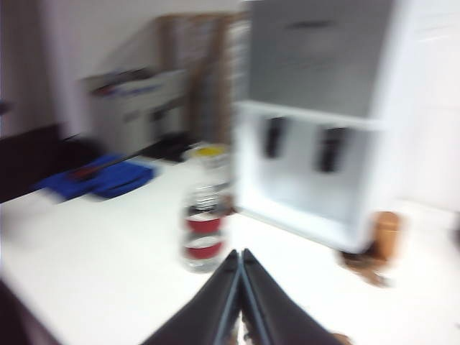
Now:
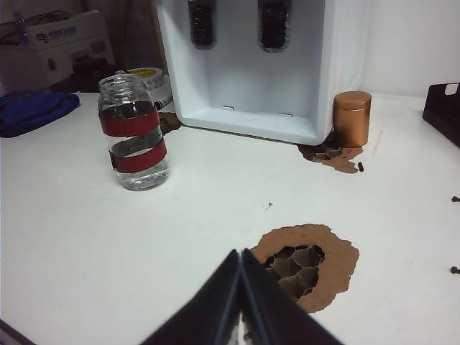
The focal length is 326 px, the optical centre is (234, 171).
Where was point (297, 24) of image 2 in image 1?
[348, 154]
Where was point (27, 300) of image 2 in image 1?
out of view
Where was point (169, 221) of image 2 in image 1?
hidden
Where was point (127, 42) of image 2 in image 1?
[193, 98]
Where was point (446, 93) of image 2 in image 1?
out of view
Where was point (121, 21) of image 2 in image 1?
[191, 81]
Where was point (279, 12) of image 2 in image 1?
[335, 147]
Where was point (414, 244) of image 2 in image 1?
out of view
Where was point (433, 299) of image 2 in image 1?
out of view
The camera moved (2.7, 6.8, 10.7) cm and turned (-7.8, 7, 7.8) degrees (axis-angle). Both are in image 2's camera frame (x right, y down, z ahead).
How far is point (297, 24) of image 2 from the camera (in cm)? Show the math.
Match in image 1: (348, 154)
Lens distortion: small
With the camera's turn undone = (348, 154) rotated by (7.8, -7, -7.8) degrees = (300, 98)
Shift in y = 98 - 24 = 74 px
Pixels from centre = 98 - 171 = -73 px
Depth = (focal length · move down - pixels from centre · move ahead) / shift = (326 · 6.8 - (-73) · 10.7) / 74 = (2216.8 - (-781.1)) / 74 = 2997.9 / 74 = 40.5 cm
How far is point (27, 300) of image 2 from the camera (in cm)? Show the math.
Match in image 1: out of view, so can't triangulate
Depth ≈ 28.1 cm
